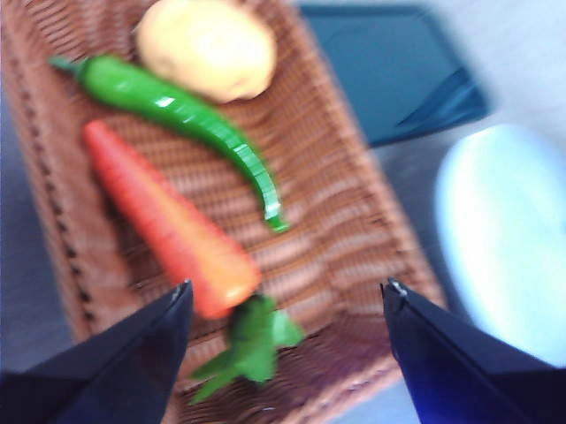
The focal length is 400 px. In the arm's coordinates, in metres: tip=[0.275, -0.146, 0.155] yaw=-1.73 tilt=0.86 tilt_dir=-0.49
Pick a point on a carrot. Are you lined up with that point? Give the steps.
Carrot: at (193, 251)
Going straight down, the gripper lands at: (210, 353)
Error right in the image ≈ -0.020 m
Error up in the image ≈ 0.050 m
Image right, in the arm's axes = (cos(yaw), sin(yaw)) = (cos(-1.73), sin(-1.73)) = (-0.159, -0.987)
Image up, in the arm's axes = (-sin(yaw), cos(yaw)) = (0.987, -0.159)
Move = error right * image right + error up * image up = -0.020 * (-0.159, -0.987) + 0.050 * (0.987, -0.159) = (0.053, 0.012) m
Target = tip + move = (0.275, -0.146) + (0.053, 0.012) = (0.328, -0.134) m
Length of the move = sqrt(0.053^2 + 0.012^2) = 0.054 m
Lined up (within 0.02 m)? 0.054 >= 0.02, so no
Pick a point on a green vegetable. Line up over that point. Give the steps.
Green vegetable: at (120, 84)
Going straight down, the gripper lands at: (210, 353)
Error right in the image ≈ -0.074 m
Error up in the image ≈ 0.150 m
Image right, in the arm's axes = (cos(yaw), sin(yaw)) = (cos(-1.73), sin(-1.73)) = (-0.159, -0.987)
Image up, in the arm's axes = (-sin(yaw), cos(yaw)) = (0.987, -0.159)
Move = error right * image right + error up * image up = -0.074 * (-0.159, -0.987) + 0.150 * (0.987, -0.159) = (0.160, 0.049) m
Target = tip + move = (0.275, -0.146) + (0.160, 0.049) = (0.435, -0.097) m
Length of the move = sqrt(0.160^2 + 0.049^2) = 0.167 m
Already lined up (within 0.02 m)? 0.167 >= 0.02, so no
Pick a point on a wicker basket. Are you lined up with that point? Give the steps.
Wicker basket: at (350, 238)
Going straight down, the gripper lands at: (210, 353)
Error right in the image ≈ 0.089 m
Error up in the image ≈ 0.078 m
Image right, in the arm's axes = (cos(yaw), sin(yaw)) = (cos(-1.73), sin(-1.73)) = (-0.159, -0.987)
Image up, in the arm's axes = (-sin(yaw), cos(yaw)) = (0.987, -0.159)
Move = error right * image right + error up * image up = 0.089 * (-0.159, -0.987) + 0.078 * (0.987, -0.159) = (0.063, -0.100) m
Target = tip + move = (0.275, -0.146) + (0.063, -0.100) = (0.338, -0.246) m
Length of the move = sqrt(0.063^2 + (-0.100)^2) = 0.118 m
Lined up (within 0.02 m)? 0.118 >= 0.02, so no
